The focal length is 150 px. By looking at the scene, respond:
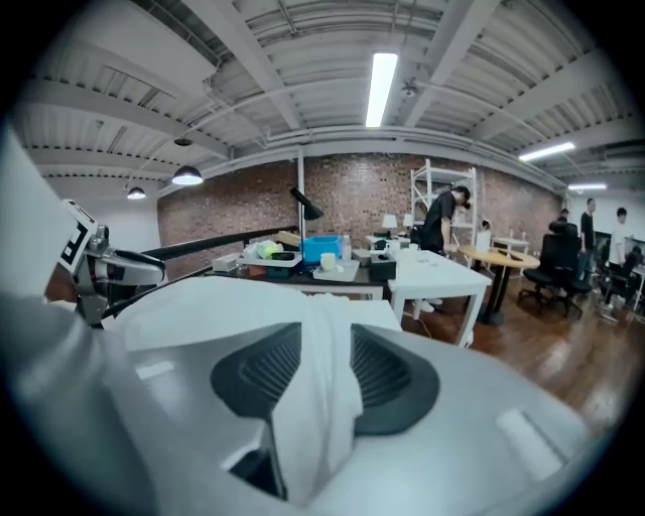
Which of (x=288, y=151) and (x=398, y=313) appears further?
(x=288, y=151)

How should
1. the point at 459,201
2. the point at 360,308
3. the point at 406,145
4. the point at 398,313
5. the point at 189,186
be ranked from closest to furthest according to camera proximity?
the point at 360,308, the point at 398,313, the point at 459,201, the point at 406,145, the point at 189,186

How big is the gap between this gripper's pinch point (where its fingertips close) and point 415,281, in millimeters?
748

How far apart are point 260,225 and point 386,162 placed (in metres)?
2.909

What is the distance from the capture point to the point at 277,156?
2.822 metres

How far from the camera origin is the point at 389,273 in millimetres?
715

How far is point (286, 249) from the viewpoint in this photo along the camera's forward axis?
1.270m

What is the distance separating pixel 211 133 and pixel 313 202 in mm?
2624

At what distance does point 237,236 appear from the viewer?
4.481ft

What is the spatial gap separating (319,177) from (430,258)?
8.191 feet

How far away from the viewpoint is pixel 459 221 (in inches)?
78.36

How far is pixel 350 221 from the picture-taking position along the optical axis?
9.405 feet

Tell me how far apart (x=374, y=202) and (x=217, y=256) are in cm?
404.0

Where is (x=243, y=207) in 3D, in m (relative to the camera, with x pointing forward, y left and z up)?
(3.192, 1.861, 1.011)

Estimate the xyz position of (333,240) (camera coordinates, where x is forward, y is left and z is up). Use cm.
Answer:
(147.4, -8.7, 10.4)

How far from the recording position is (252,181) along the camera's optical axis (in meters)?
3.050

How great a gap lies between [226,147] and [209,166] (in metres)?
0.890

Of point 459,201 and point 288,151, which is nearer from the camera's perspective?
point 459,201

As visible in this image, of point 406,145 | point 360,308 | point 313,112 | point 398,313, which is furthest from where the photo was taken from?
point 406,145

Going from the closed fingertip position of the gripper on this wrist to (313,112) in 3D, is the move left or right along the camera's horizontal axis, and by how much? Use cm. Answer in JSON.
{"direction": "left", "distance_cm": 16.9}

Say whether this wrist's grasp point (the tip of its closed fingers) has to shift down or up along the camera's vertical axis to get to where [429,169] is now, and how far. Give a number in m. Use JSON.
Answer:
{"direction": "up", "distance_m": 1.291}

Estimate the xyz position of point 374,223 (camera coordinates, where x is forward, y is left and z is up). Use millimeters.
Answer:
(2797, -959, 530)

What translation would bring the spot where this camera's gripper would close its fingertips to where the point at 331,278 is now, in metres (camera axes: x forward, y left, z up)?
(0.669, -0.043, -0.090)

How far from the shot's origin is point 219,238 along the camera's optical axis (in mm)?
1134

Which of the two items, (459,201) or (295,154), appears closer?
(459,201)

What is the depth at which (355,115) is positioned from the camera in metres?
2.143

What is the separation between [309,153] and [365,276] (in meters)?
2.862
